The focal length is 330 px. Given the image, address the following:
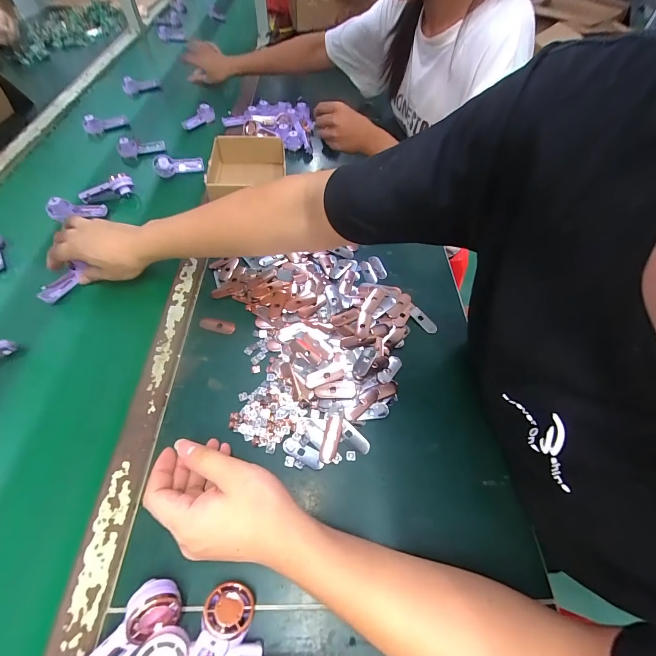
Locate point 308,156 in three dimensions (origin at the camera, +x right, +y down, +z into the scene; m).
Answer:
(-0.042, -0.374, 0.710)

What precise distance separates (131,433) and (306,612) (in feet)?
0.84

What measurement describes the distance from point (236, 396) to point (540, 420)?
31.5 centimetres

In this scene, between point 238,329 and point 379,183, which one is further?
point 238,329

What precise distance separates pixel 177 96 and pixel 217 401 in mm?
854

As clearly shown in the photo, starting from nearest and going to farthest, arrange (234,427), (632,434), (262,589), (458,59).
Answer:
(632,434) < (262,589) < (234,427) < (458,59)

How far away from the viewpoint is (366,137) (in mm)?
625

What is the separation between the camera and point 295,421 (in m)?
0.38

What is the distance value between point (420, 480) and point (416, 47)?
31.92 inches

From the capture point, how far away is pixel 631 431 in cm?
18.3

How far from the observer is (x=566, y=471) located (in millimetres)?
238

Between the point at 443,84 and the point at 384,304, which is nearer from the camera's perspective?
the point at 384,304

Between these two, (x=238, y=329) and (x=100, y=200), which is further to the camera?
(x=100, y=200)

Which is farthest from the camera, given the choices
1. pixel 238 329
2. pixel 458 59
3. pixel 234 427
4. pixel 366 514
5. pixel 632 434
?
pixel 458 59

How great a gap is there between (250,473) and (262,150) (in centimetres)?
60.4

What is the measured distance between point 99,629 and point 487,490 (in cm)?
38.4

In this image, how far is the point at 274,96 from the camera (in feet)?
2.96

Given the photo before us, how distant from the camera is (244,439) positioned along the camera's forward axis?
0.37 meters

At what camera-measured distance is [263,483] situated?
0.922 feet

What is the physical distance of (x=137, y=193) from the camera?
23.89 inches

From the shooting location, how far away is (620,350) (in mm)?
181

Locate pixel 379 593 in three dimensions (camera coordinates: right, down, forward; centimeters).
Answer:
(3.9, 20.3, 24.9)

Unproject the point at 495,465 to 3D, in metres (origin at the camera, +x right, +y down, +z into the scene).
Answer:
(0.188, 0.154, 0.366)
